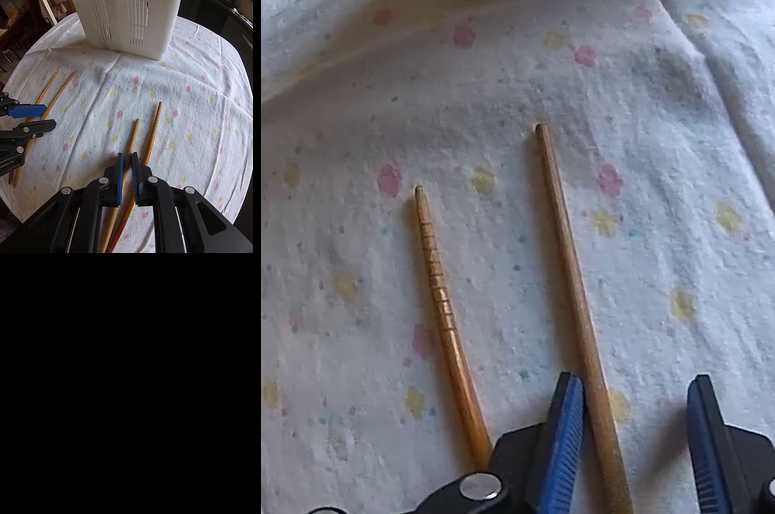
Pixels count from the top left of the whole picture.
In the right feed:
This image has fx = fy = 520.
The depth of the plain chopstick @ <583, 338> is 13.2 centimetres.
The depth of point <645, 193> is 14.0 centimetres.
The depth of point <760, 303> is 12.6 centimetres.
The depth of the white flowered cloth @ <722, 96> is 14.3 centimetres.
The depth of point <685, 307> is 13.0 centimetres.
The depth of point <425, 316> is 14.2 centimetres.
